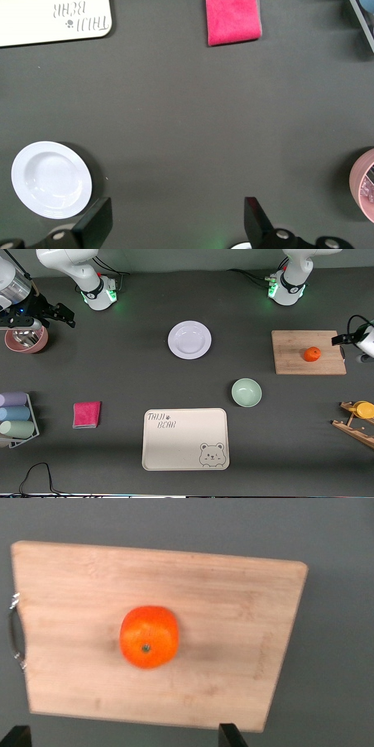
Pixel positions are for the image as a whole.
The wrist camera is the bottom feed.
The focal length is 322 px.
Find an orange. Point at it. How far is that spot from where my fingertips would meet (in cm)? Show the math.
Where the fingertips would meet: pixel (126, 744), depth ≈ 16.4 cm
Orange: pixel (148, 637), depth ≈ 33.6 cm
Ahead = object depth − fingertip depth = 33.6 − 16.4 = 17.2 cm
Right of the fingertips ≈ 1.2 cm
Down from the fingertips ≈ -4.8 cm
Total distance = √(ahead² + right² + down²) = √(17.2² + 1.2² + (-4.8)²) = 17.9 cm
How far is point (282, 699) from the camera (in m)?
0.440
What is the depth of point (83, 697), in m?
0.442
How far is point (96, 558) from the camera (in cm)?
36.1
